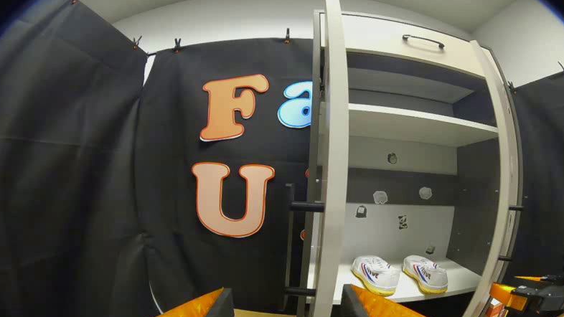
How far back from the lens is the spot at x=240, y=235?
78.5 cm
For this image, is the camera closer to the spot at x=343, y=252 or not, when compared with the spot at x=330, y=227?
No
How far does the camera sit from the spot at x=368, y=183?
67.8 cm
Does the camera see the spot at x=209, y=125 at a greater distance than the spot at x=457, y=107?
Yes
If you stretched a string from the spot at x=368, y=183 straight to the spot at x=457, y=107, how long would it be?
47.0 cm
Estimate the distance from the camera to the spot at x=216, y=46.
96.0 cm
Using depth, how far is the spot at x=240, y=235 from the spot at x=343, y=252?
37.7 cm
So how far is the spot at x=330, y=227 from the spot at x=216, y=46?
109.9 cm
